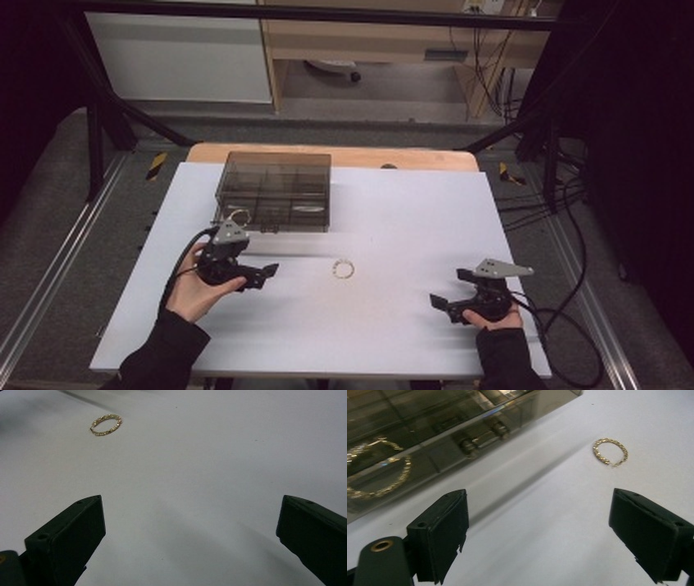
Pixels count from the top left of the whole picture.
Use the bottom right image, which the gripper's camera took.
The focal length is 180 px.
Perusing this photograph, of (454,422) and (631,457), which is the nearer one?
(454,422)

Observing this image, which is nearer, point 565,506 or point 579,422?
point 565,506

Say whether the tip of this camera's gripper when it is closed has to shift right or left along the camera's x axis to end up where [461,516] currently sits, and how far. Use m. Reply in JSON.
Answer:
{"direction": "left", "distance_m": 0.038}

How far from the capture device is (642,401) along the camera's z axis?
28.4 cm

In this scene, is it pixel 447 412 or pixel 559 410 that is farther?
pixel 559 410

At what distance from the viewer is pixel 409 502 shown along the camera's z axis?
0.180 m

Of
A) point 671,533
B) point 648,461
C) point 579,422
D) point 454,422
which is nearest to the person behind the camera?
point 671,533

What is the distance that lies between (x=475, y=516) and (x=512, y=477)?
58 mm

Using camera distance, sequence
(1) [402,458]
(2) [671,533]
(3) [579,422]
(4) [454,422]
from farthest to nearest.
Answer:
(3) [579,422] > (4) [454,422] > (1) [402,458] > (2) [671,533]

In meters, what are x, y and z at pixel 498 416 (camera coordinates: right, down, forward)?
(-0.014, -0.047, 0.116)

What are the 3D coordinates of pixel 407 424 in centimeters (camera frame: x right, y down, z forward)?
(-9.3, -5.3, 14.6)

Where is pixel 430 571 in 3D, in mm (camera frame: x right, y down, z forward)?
(-32, 30, 64)

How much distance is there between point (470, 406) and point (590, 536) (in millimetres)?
171

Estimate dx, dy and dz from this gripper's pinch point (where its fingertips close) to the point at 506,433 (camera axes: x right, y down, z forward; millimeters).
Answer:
(-20, -43, 6)

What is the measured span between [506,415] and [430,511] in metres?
0.080

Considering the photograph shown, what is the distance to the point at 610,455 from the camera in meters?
0.222

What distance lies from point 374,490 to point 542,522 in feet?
0.434

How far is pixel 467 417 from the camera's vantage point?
176mm

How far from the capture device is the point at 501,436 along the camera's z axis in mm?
118

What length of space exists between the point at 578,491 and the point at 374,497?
0.174 meters

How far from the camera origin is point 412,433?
153 mm

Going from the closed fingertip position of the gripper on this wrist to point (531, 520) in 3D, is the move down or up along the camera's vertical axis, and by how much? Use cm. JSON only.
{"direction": "down", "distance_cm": 2.6}

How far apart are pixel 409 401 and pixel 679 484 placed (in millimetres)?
286

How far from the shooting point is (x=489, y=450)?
0.219 metres

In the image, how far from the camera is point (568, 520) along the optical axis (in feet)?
0.579

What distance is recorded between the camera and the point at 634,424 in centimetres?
25.4

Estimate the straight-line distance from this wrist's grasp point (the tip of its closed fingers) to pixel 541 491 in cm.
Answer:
8.1
